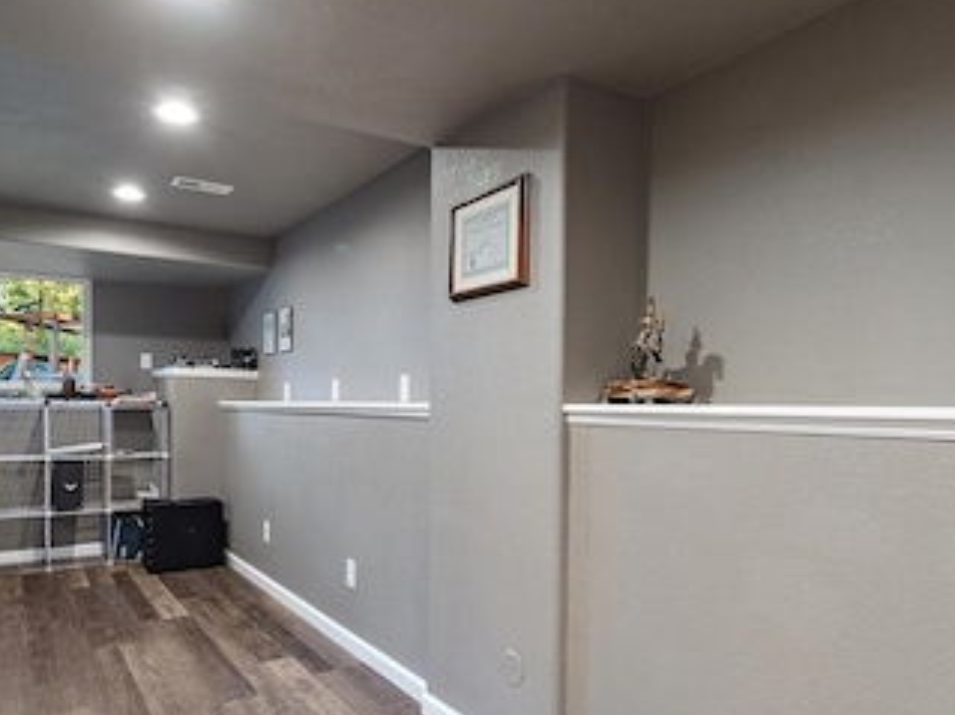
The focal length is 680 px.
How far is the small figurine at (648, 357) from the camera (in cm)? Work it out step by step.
Edge pixels: (648, 298), (648, 404)
True span ≈ 29.5 cm
Span in pixels = 404 - 298 = 106 px
Depth = focal length × true span / span in pixels = 680 × 29.5 / 106 = 189.2 cm
